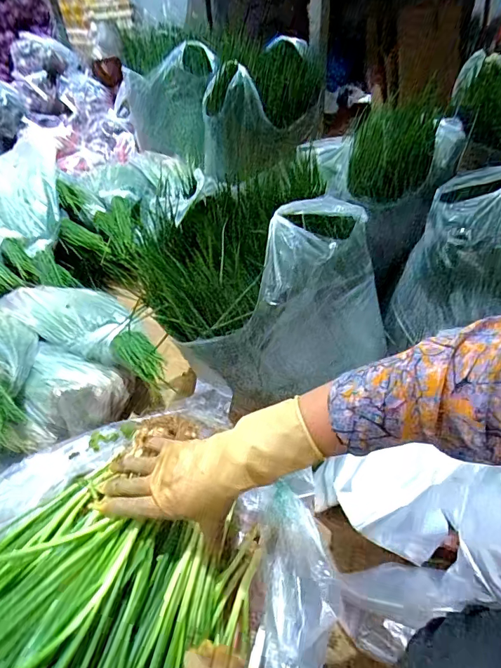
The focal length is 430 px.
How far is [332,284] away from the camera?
0.68 meters

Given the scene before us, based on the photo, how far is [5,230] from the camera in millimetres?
1239

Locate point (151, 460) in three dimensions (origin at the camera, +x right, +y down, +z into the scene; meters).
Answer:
(-0.102, 0.132, 0.448)

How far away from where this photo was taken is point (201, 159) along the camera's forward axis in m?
1.68

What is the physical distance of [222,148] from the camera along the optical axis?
1569mm

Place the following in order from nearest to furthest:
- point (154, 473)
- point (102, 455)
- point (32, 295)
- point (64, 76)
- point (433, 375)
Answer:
point (433, 375)
point (154, 473)
point (102, 455)
point (32, 295)
point (64, 76)

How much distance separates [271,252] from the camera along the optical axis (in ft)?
2.11

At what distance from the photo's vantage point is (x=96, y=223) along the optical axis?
1.36 m

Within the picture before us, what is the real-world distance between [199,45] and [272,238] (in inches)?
56.97

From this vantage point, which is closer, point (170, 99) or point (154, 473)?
point (154, 473)

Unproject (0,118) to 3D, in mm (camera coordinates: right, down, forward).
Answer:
(-1232, -1063, 2123)

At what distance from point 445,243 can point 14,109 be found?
94.63 inches

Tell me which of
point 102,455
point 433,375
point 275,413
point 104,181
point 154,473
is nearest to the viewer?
point 433,375

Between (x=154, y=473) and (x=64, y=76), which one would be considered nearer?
(x=154, y=473)

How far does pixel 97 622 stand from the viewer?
0.37 meters

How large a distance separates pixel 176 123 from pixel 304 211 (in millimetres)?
1313

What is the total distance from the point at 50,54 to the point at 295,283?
2.45 metres

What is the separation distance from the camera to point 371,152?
0.82 m

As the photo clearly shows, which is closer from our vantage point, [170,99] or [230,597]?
[230,597]

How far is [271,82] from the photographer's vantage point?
1749 mm

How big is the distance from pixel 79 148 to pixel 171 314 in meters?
1.51

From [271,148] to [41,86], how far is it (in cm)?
154.9

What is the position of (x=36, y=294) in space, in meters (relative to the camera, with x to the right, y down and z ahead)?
(-0.561, -0.104, 1.131)
